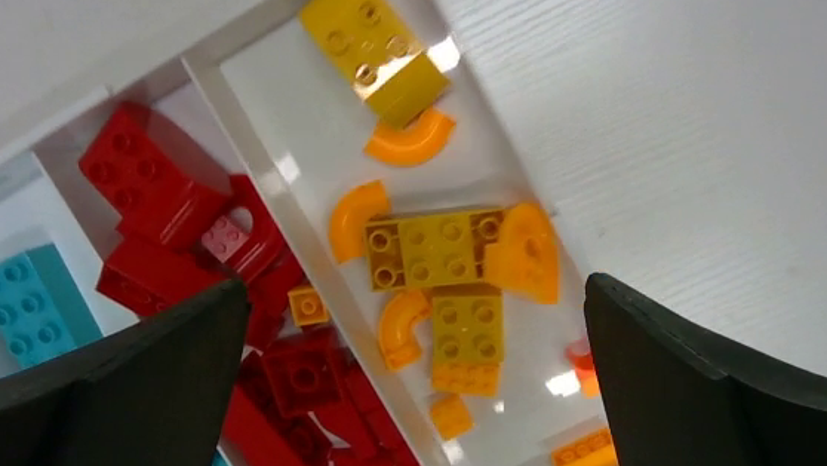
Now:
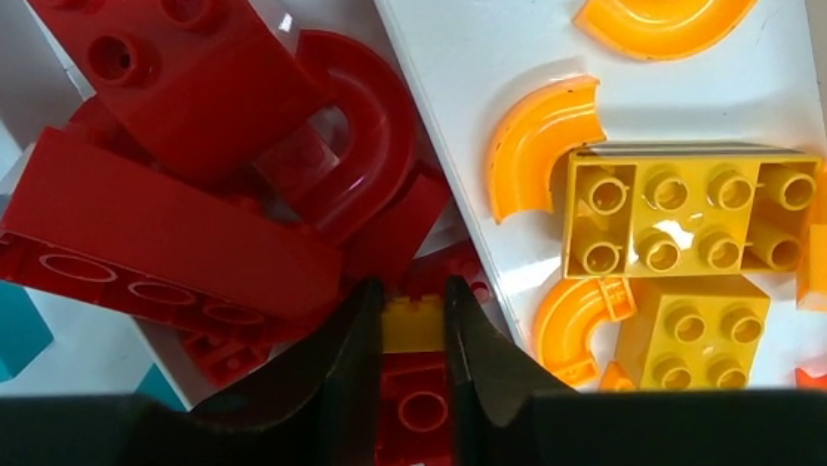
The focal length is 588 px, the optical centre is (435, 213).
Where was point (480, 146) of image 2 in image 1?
[328, 224]
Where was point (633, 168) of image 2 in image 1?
[396, 225]
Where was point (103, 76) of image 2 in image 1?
[121, 207]
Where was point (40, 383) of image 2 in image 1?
hidden
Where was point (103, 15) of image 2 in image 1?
[119, 181]
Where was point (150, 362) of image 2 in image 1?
hidden
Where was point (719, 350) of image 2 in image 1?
[473, 329]
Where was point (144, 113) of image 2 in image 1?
[137, 221]
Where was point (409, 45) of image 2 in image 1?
[281, 175]
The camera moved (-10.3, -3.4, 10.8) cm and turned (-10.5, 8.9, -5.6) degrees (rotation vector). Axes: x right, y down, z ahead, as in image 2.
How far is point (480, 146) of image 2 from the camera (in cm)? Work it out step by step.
Match in image 1: (328, 224)
Lens distortion: small
Without the rotation = (328, 224) rotated by (10.5, -8.9, 5.6) degrees = (232, 98)
Parallax in x = 232 − 480 = -248 px
Pixels from centre = 232 − 435 = -203 px
Depth = (focal length × move right − pixels from centre × move ahead) ÷ parallax = (588 × (-10.3) − (-203) × 10.8) ÷ (-248) = (-6056.4 − (-2192.4)) ÷ (-248) = -3864 ÷ (-248) = 15.6 cm
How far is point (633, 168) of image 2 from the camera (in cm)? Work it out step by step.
Match in image 1: (396, 225)
Lens distortion: small
Without the rotation = (396, 225) rotated by (10.5, -8.9, 5.6) degrees = (306, 107)
Parallax in x = 306 − 633 = -327 px
Pixels from centre = 306 − 435 = -129 px
Depth = (focal length × move right − pixels from centre × move ahead) ÷ parallax = (588 × (-10.3) − (-129) × 10.8) ÷ (-327) = (-6056.4 − (-1393.2)) ÷ (-327) = -4663.2 ÷ (-327) = 14.3 cm
